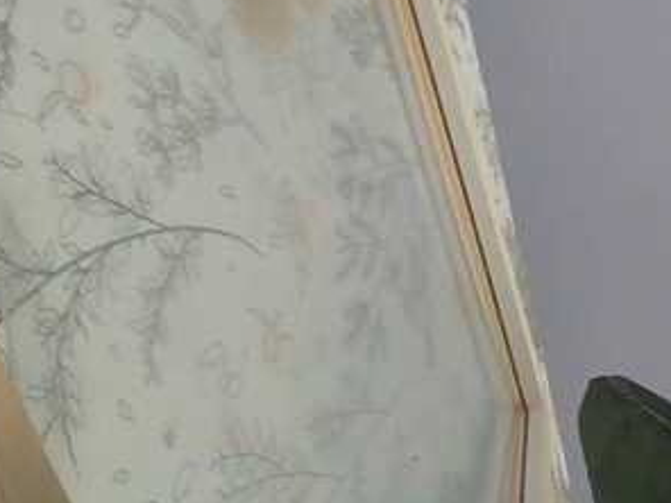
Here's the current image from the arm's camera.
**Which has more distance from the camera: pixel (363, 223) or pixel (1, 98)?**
pixel (363, 223)

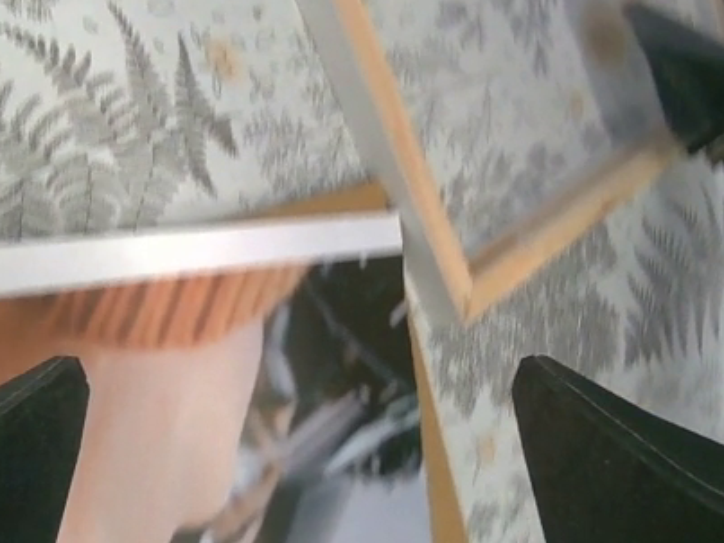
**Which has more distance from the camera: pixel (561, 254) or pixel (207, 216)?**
pixel (561, 254)

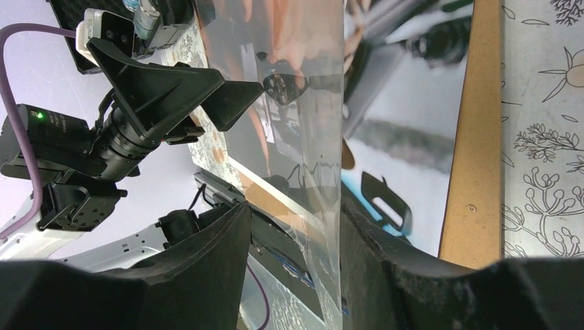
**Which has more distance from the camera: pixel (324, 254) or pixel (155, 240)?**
pixel (155, 240)

